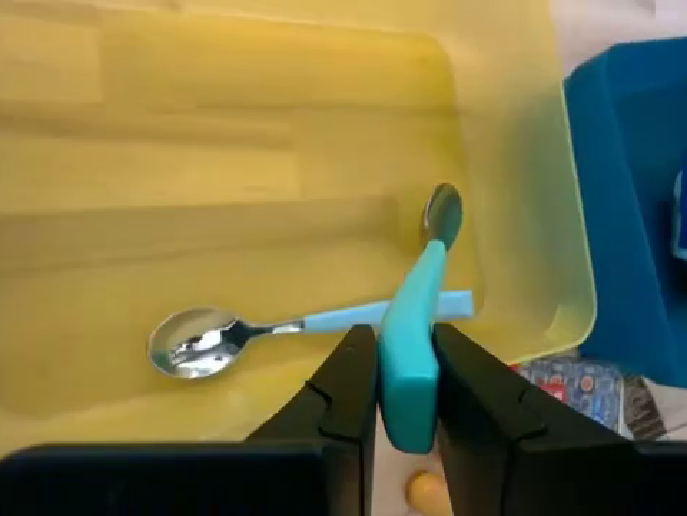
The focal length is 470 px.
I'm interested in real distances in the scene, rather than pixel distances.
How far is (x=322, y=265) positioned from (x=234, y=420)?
0.082 metres

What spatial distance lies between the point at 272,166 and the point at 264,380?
0.331 feet

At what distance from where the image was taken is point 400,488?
0.778ft

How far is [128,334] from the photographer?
7.75 inches

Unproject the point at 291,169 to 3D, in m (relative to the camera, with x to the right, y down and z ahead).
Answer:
(-0.025, -0.043, 0.229)

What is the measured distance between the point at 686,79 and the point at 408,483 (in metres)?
0.360

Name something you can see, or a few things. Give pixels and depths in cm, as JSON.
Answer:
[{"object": "teal-handled spoon", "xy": [414, 323], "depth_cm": 9.7}]

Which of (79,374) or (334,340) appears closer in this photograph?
(79,374)

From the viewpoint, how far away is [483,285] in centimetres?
26.6

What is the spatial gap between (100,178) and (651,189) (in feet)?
1.159

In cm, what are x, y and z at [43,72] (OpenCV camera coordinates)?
(-12.2, -7.6, 19.3)

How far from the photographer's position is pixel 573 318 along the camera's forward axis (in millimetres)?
215

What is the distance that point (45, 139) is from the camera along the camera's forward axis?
191 millimetres

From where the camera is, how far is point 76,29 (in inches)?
7.82

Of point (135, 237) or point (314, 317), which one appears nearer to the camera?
point (135, 237)

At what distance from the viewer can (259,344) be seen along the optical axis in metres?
0.216

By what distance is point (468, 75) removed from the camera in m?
0.256
